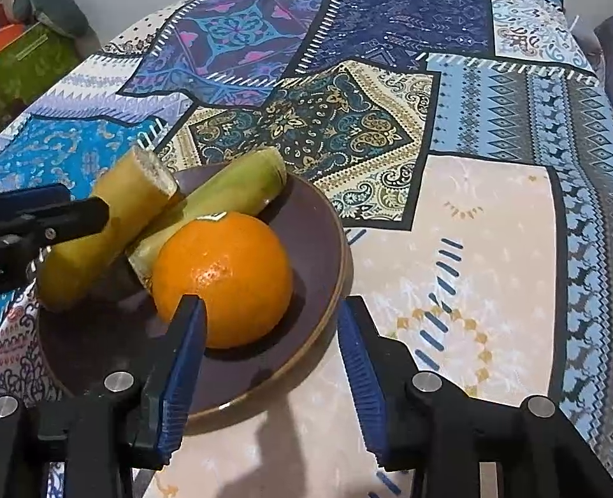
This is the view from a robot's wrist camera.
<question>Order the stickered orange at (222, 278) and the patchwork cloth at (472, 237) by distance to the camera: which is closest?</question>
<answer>the stickered orange</answer>
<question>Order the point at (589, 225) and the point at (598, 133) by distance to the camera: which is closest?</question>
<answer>the point at (589, 225)</answer>
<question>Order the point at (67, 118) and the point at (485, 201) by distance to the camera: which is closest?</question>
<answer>the point at (485, 201)</answer>
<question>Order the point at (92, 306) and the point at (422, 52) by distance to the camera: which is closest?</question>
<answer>the point at (92, 306)</answer>
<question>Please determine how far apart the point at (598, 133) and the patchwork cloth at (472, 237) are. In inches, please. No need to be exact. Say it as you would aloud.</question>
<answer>seven inches</answer>
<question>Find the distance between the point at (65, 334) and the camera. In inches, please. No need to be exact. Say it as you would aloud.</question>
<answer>eight inches</answer>
